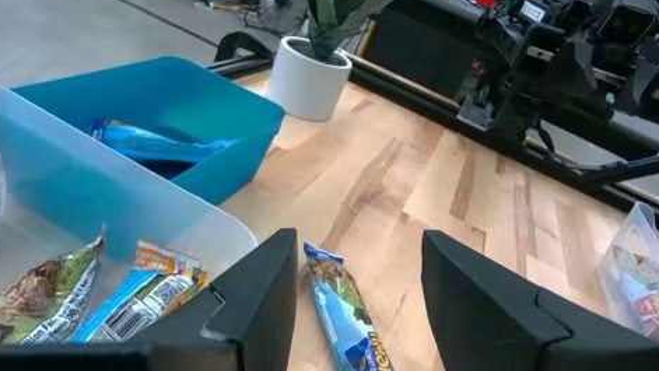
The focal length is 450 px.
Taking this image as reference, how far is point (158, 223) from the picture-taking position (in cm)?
25.3

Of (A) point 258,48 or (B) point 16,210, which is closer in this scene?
(B) point 16,210

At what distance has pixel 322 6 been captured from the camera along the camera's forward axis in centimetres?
52.3

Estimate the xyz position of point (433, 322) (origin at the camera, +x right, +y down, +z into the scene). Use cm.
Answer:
(2.2, 2.9, 9.8)

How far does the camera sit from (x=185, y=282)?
235 mm

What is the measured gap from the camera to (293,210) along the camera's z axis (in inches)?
16.26

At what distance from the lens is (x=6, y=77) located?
6.038 ft

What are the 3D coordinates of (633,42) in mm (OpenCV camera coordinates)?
(339, -160, 504)

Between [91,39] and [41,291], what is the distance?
2551 millimetres

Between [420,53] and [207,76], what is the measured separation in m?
0.835

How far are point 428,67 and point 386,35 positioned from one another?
13.7cm

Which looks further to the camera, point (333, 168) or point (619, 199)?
point (619, 199)

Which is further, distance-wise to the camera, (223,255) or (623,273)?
(623,273)

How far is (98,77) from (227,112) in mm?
115

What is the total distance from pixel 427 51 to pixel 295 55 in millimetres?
684

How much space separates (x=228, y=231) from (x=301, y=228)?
6.17 inches

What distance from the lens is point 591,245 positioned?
1.828ft

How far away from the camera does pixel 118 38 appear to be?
245.6 centimetres

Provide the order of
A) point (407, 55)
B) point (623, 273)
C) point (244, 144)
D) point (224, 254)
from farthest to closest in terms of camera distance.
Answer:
point (407, 55) > point (623, 273) > point (244, 144) > point (224, 254)

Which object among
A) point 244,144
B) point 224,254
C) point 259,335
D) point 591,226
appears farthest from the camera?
point 591,226

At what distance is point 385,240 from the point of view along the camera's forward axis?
0.422 meters

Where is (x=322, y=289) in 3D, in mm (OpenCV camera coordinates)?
(-5, 70, 312)

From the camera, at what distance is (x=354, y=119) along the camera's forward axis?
2.062 ft
